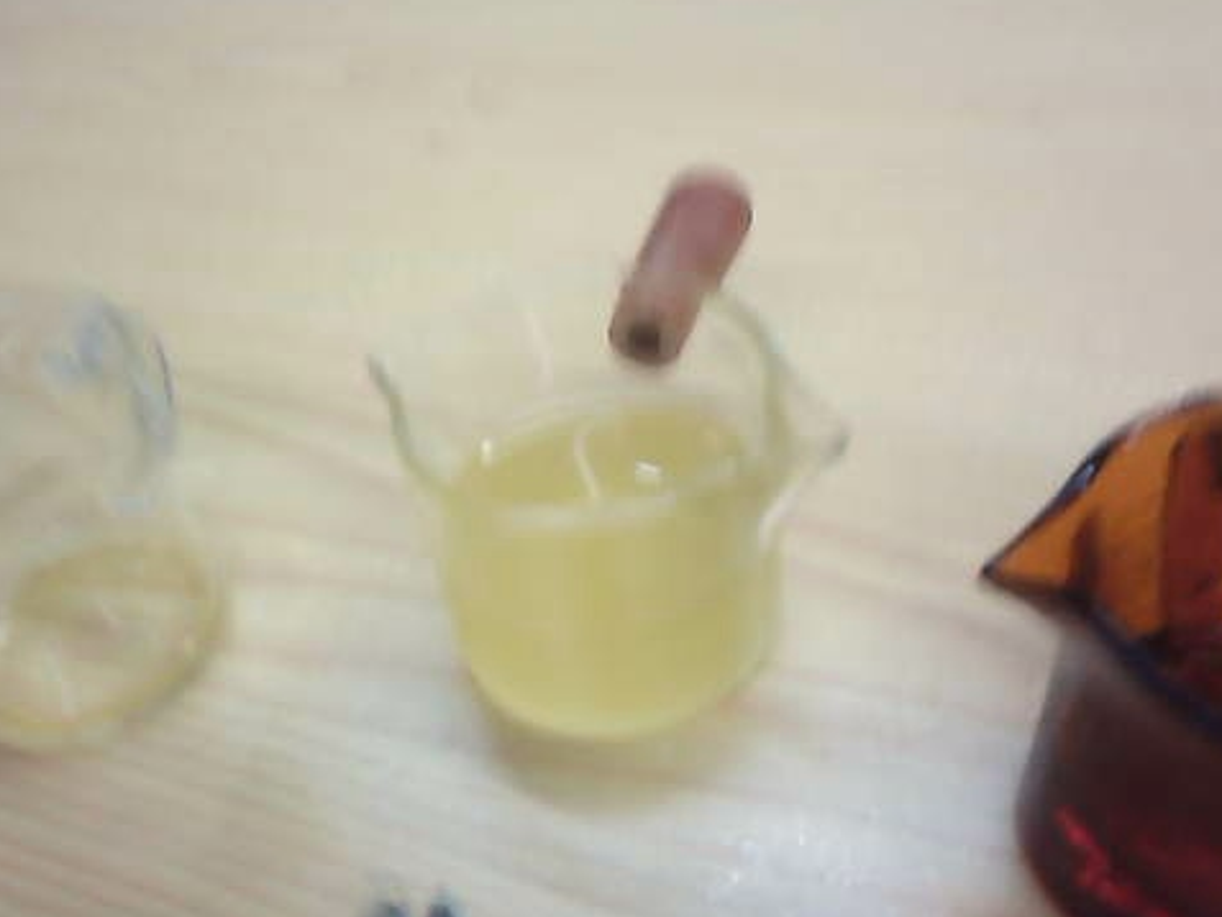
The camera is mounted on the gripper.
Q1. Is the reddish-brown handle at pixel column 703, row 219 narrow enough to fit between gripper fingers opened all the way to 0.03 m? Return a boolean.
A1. True

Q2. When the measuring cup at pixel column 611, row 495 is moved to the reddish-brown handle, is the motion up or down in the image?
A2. Up

